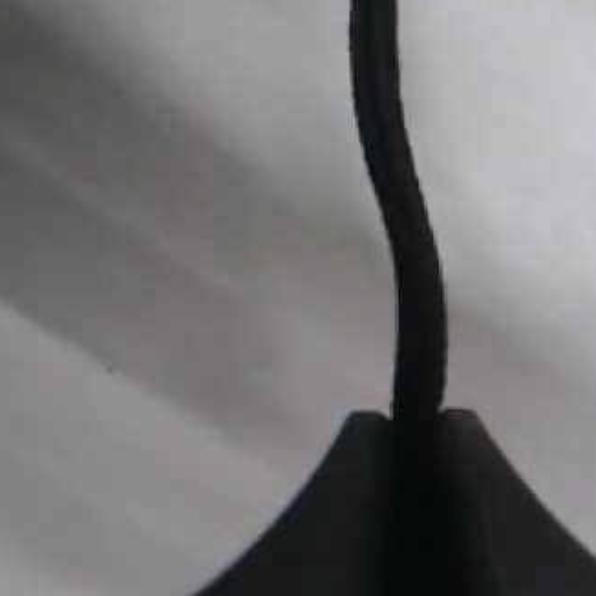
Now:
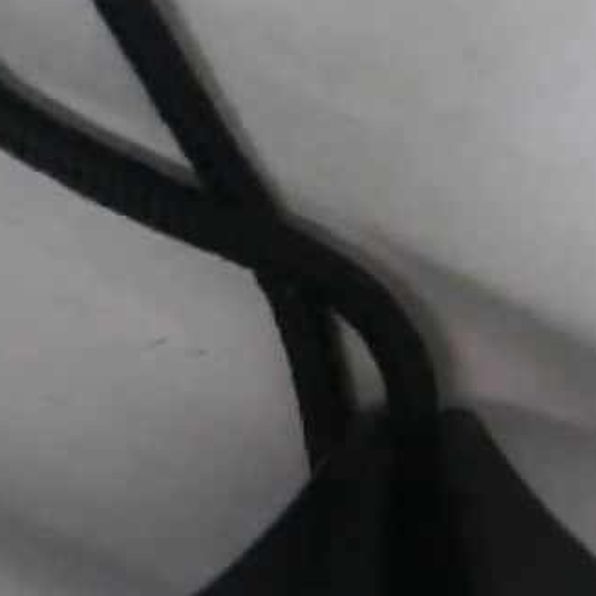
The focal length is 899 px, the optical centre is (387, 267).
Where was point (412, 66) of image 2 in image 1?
out of view
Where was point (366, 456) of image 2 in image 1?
on the gripper
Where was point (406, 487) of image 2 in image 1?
on the gripper
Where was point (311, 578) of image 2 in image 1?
on the gripper
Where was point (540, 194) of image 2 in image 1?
out of view
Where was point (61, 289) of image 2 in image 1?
out of view
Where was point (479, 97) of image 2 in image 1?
out of view
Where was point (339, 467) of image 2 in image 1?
on the gripper
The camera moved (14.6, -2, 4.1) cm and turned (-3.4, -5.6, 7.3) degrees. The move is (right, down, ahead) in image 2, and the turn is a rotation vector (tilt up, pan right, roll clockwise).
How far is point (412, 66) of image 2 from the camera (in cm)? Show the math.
Match in image 1: out of view, so can't triangulate
Estimated depth ≈ 11.8 cm
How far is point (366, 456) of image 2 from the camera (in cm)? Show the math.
Match in image 1: it moves with the camera, so can't triangulate
Estimated depth ≈ 10.1 cm
